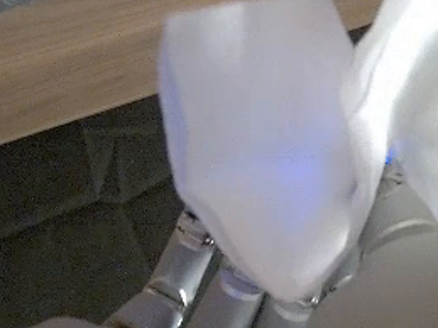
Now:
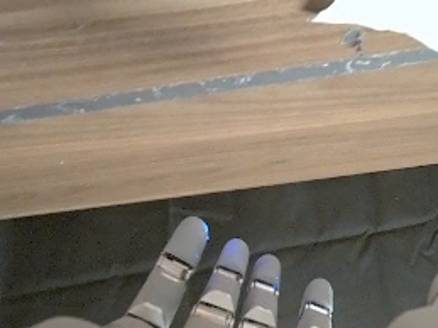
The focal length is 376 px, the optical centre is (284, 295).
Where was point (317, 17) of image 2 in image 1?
out of view
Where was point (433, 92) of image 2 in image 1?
out of view
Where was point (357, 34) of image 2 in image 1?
out of view
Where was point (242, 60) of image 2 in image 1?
out of view
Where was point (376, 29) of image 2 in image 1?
out of view
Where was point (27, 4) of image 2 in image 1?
out of view
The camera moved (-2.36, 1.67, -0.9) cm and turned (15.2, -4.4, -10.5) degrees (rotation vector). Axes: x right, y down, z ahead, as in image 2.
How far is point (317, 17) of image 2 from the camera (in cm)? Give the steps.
In image 1: out of view, so can't triangulate
Depth ≈ 21.8 cm
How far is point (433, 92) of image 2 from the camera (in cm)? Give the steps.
In image 1: out of view, so can't triangulate
Depth ≈ 32.2 cm
